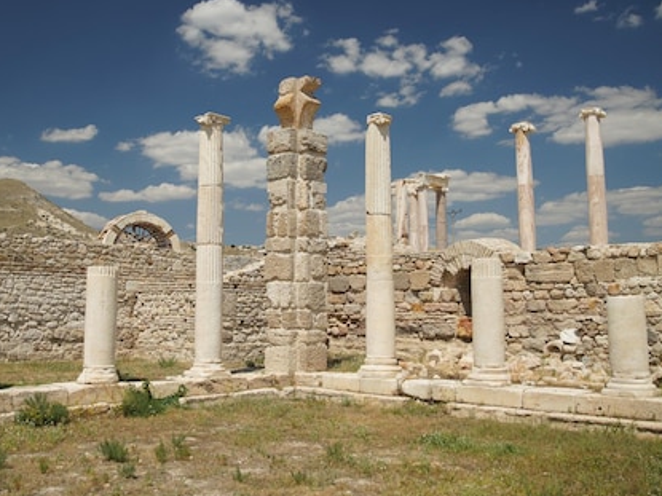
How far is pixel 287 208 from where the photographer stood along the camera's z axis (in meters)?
13.1

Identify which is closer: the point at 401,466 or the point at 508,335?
the point at 401,466

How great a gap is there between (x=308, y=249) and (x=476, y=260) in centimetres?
340

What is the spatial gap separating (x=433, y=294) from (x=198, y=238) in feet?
22.8

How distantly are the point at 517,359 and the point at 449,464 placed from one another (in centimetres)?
766

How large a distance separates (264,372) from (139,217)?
15.9m

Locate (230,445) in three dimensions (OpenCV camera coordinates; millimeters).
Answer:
(-1294, 2535, 8548)

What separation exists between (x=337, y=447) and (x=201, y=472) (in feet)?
5.42

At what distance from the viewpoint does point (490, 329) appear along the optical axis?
11.2 metres

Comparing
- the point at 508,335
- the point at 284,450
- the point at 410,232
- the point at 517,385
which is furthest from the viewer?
the point at 410,232

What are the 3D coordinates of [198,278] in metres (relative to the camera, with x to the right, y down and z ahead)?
(-2.51, 0.57, 12.48)

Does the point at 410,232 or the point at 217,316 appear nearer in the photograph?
the point at 217,316

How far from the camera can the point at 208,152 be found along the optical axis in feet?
41.8

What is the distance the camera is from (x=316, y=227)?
43.6 feet

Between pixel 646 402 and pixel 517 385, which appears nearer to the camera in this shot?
pixel 646 402

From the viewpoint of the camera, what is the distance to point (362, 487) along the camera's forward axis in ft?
22.1

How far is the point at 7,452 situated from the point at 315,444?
3781 mm

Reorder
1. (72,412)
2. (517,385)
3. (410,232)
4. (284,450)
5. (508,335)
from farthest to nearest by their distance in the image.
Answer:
(410,232), (508,335), (517,385), (72,412), (284,450)

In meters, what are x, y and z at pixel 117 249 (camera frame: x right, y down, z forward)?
(-6.59, 0.05, 20.16)

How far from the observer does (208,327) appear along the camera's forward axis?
12.2m

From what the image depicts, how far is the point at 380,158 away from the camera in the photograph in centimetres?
1271

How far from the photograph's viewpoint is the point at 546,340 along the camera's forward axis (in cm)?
1554

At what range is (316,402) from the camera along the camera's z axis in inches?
463
